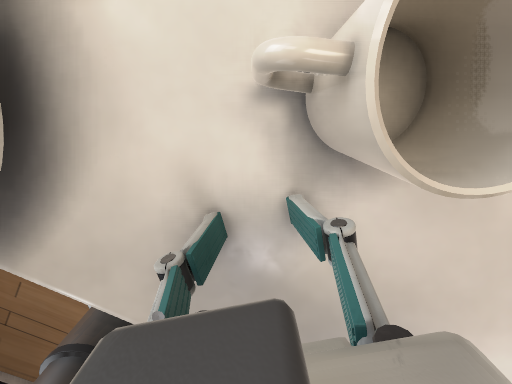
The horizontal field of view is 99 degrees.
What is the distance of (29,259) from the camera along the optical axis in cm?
19.6

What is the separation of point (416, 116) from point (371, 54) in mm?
121

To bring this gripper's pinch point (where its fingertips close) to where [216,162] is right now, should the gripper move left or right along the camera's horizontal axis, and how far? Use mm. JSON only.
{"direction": "left", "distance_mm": 31}

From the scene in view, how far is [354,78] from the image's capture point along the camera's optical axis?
76 millimetres

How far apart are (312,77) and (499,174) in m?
0.097

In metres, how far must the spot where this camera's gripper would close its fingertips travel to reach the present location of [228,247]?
0.041

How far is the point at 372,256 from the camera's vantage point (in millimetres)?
200

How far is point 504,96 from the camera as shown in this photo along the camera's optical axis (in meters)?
0.104

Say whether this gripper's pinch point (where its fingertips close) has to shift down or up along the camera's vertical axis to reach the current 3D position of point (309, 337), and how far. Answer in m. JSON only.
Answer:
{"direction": "down", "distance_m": 0.125}

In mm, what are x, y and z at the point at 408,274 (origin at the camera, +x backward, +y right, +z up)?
(-207, 143, -77)

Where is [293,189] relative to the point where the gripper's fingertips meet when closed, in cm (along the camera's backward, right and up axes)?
(-0.8, 3.0, 2.8)

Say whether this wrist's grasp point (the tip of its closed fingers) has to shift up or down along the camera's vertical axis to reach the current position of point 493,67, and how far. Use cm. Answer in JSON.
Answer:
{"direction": "up", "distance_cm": 8.7}

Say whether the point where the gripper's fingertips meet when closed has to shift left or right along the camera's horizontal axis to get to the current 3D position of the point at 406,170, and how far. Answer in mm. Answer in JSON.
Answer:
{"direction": "right", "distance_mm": 52}

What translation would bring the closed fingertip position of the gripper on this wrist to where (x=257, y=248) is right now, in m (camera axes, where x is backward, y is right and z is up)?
(-0.025, 0.001, -0.024)

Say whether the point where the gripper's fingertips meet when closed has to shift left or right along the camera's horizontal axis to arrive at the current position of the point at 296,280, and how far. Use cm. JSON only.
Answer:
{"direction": "right", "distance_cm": 3.8}

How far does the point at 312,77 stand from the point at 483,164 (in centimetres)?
9.3

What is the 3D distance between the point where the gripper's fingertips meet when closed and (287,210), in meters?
0.032

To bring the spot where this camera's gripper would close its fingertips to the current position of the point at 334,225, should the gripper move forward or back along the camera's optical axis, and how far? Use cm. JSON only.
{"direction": "back", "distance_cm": 5.1}

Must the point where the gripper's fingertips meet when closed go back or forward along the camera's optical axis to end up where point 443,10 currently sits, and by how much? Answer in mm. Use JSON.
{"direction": "back", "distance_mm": 58}

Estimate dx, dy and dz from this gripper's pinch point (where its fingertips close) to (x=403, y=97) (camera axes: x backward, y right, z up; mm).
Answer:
(18, 102, 91)
